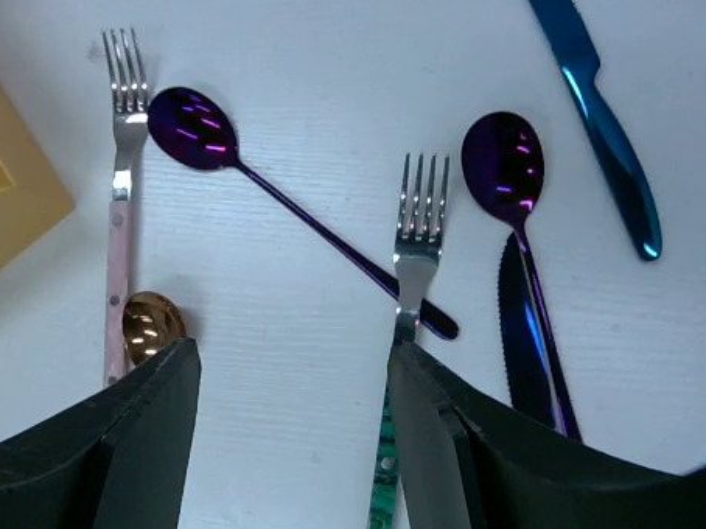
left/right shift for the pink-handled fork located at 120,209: left: 4 inches
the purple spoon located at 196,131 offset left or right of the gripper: left: 2 inches
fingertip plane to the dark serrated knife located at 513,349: 3 inches
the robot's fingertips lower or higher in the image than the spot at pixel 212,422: higher
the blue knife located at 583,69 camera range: 12 inches
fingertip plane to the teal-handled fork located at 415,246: 5 inches
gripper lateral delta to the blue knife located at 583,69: right: 6 inches
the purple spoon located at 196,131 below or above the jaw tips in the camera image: above
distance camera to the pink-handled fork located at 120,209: 14 inches
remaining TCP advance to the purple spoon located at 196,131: 8 inches
